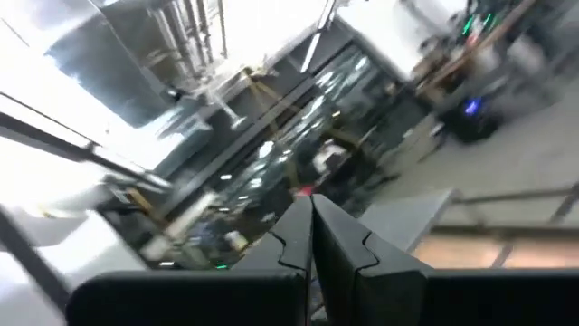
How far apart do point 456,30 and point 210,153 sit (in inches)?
131.29

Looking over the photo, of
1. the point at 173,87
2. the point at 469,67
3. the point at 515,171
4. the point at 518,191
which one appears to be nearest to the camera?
the point at 518,191

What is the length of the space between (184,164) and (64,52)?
2.079 m

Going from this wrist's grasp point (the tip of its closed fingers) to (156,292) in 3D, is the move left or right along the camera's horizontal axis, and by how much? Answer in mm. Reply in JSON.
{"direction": "left", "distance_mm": 26}

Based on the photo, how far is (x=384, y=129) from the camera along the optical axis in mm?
4545

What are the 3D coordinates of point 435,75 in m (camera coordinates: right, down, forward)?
(1.833, -1.052, 3.647)

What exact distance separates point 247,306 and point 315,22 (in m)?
4.758

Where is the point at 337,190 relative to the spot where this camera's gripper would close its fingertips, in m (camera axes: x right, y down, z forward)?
(0.711, 0.420, 4.183)

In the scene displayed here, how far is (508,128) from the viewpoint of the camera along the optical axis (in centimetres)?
296.9

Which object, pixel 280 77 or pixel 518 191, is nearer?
pixel 518 191

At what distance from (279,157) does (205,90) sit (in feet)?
4.381

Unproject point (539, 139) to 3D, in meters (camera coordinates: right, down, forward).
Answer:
(2.061, -0.174, 2.392)

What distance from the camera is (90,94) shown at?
211.7 cm

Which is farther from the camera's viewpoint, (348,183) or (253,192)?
(348,183)

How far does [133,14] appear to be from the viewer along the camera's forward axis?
2190 millimetres

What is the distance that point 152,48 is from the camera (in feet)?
8.145

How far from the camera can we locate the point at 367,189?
14.404 ft

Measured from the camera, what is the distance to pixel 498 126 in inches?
125.43

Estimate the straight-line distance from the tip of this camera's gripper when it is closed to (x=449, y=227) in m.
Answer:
0.663

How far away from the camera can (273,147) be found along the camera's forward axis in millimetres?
4156

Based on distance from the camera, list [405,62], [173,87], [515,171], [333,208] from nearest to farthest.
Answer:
1. [333,208]
2. [515,171]
3. [173,87]
4. [405,62]

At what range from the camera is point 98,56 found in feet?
6.782

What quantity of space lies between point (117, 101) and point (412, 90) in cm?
368.9

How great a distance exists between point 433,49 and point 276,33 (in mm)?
2069

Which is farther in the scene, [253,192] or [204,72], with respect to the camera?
[253,192]

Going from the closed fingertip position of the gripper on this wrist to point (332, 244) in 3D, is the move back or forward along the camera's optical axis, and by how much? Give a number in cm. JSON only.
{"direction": "back", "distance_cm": 3.5}

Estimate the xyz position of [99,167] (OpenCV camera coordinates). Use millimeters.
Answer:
(-1279, 52, 1992)
